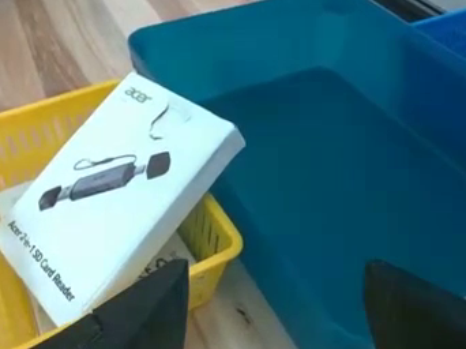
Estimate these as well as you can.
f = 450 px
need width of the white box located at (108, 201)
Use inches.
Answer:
4.6
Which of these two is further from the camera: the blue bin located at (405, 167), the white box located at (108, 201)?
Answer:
blue bin
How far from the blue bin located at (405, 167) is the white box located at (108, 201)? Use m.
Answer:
0.208
